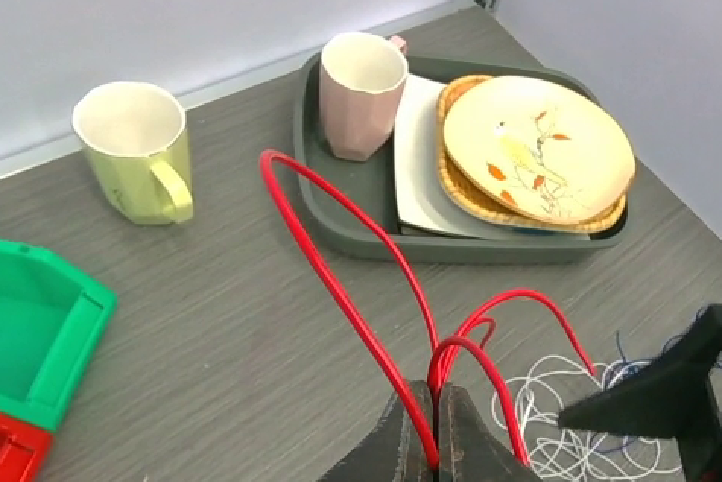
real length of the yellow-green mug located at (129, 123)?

Around 122 millimeters

